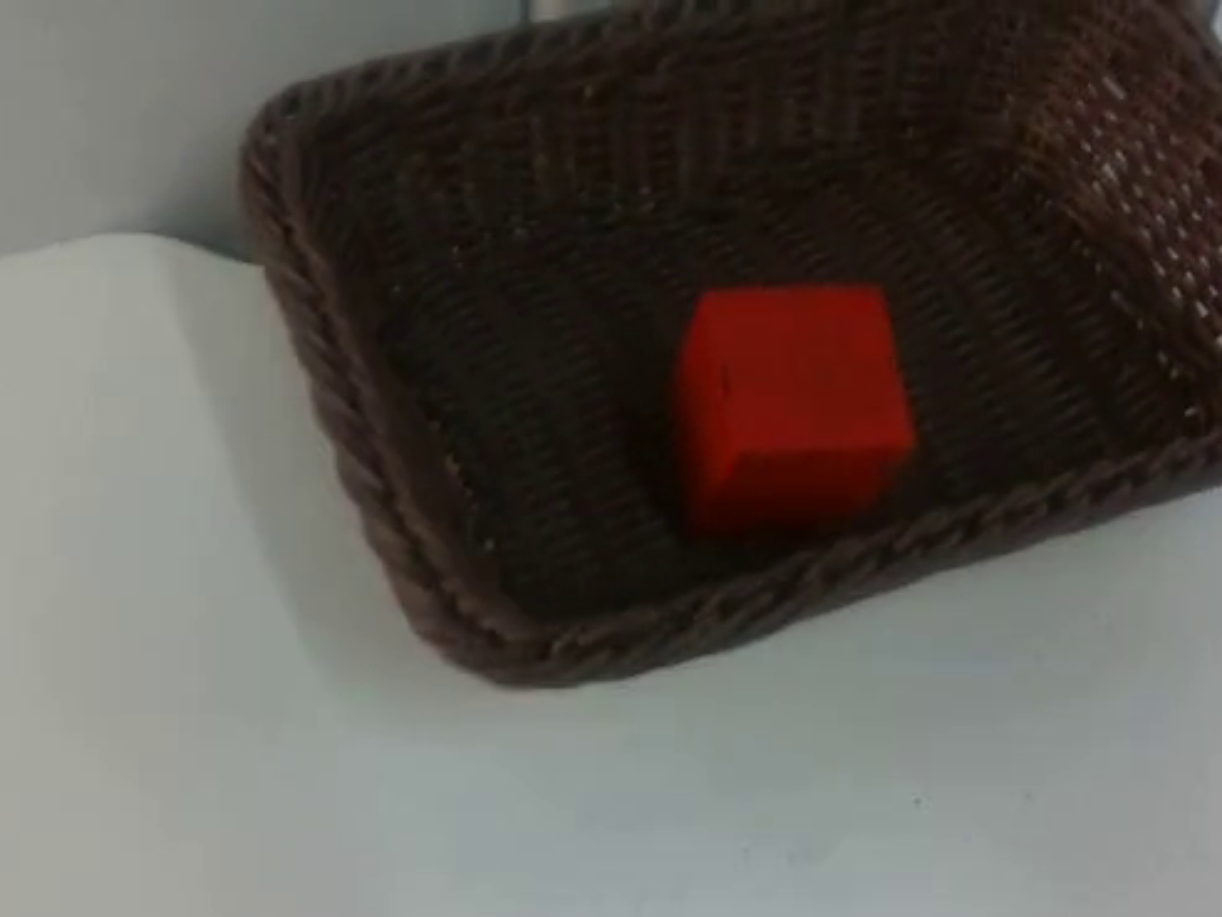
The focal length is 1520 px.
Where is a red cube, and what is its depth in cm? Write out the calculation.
Position in the image: (796, 432)
Edge pixels: (787, 288), (801, 525)
Span in pixels = sqrt((801 - 787)^2 + (525 - 288)^2) = 237 px
Real span ≈ 6.5 cm
Distance from the camera = focal length * real span / span in pixels = 1520 * 6.5 / 237 = 41.7 cm
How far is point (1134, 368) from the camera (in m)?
0.47
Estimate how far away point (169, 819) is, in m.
0.40
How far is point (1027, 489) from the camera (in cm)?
38.5
